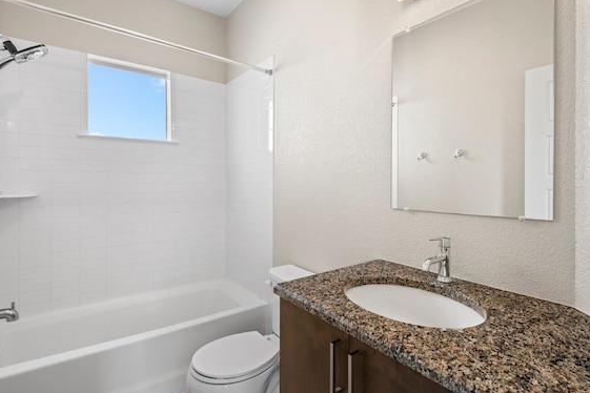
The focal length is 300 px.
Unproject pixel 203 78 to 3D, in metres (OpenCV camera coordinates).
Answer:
(-0.84, -1.10, 2.73)

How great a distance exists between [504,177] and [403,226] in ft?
1.44

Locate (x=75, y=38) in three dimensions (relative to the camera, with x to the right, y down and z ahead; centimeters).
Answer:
(-162, -117, 218)

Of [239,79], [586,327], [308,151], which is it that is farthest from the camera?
[239,79]

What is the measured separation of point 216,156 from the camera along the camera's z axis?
9.28 ft

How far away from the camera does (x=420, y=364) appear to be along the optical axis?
0.60 meters

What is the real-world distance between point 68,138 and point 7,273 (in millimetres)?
982

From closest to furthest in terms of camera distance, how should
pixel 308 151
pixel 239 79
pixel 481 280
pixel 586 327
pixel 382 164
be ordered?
pixel 586 327
pixel 481 280
pixel 382 164
pixel 308 151
pixel 239 79

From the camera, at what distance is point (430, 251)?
3.98ft

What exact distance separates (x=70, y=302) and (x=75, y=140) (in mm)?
1190

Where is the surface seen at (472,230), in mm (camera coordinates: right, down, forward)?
(656, 124, 1100)

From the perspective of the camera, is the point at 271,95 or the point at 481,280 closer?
the point at 481,280

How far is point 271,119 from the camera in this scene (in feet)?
7.18

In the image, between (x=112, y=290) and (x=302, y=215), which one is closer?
(x=302, y=215)

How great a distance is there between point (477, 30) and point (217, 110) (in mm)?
2260

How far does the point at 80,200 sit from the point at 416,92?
7.78 feet

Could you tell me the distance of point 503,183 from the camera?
39.8 inches

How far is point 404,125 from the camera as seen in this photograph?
1.30m

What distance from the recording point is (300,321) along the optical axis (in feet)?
3.14

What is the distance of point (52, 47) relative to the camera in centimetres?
210

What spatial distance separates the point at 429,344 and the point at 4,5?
300 cm

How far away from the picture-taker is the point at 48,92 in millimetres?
2095

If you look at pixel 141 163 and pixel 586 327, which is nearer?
pixel 586 327
